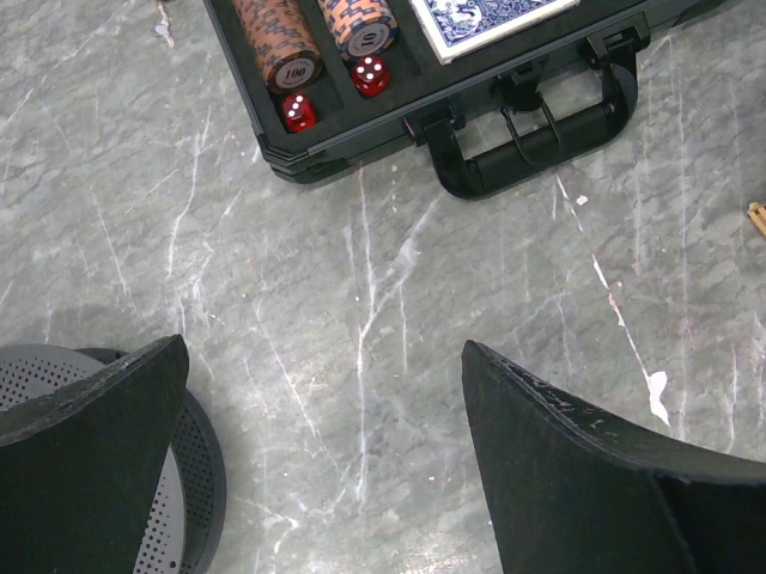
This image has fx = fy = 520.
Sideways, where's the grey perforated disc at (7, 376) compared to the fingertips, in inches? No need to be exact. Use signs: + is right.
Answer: -8
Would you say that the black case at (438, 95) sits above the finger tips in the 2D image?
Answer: yes
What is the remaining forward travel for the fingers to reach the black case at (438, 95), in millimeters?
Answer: 209
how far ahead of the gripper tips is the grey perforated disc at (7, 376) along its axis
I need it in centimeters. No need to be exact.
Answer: 7
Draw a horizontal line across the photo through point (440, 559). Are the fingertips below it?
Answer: no
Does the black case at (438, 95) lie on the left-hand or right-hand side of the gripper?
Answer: right
